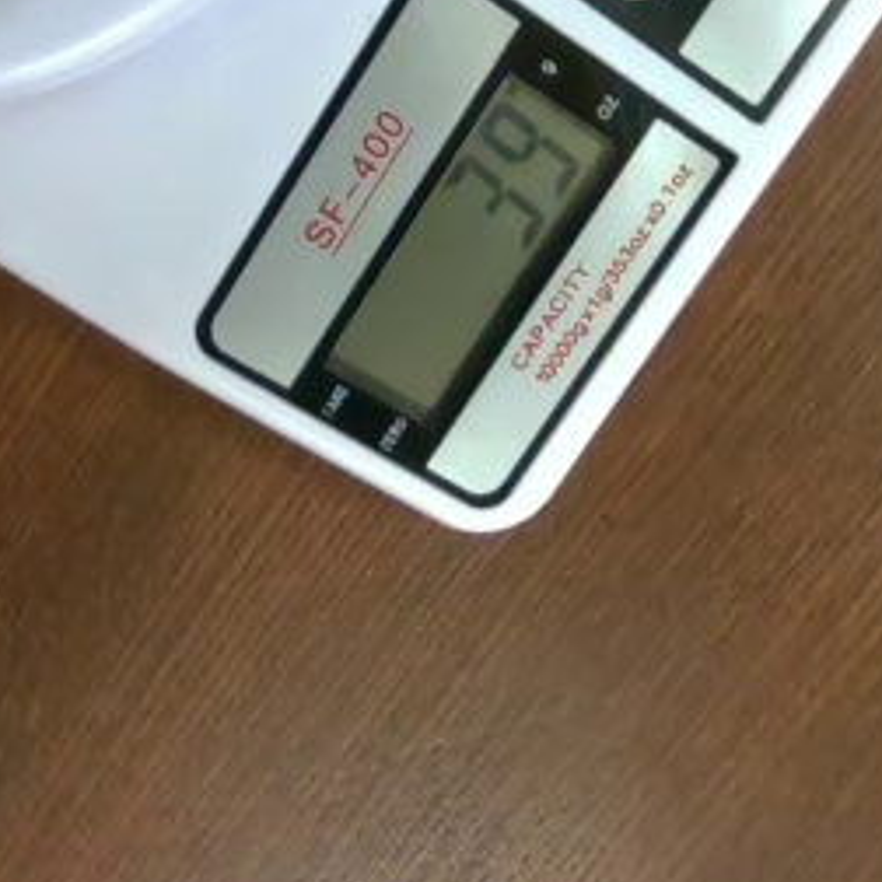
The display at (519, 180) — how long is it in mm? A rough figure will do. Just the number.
52
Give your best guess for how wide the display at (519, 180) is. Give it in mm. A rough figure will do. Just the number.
19
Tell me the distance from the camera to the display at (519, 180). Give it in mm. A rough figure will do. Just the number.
170
